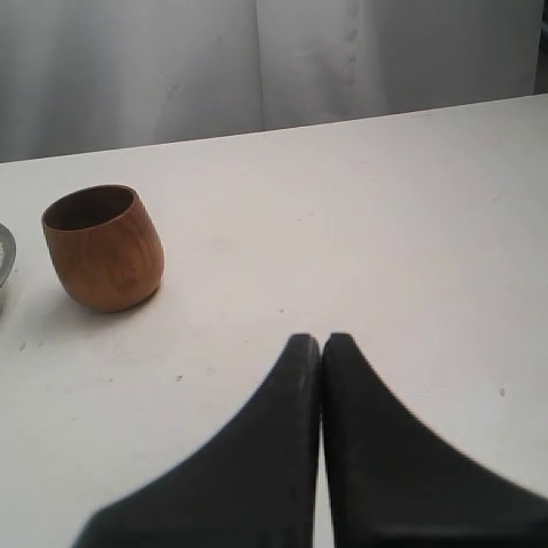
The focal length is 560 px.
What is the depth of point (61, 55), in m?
0.830
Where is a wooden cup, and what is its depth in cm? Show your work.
Pixel: (103, 247)
Edges: (82, 190), (129, 309)
Size in the image = sqrt((129 - 82)**2 + (309 - 190)**2) = 128 px
True size ~ 9.7 cm
Distance from the camera = focal length * true size / size in the image = 560 * 9.7 / 128 = 42.4 cm
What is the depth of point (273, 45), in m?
0.804
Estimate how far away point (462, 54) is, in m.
0.821
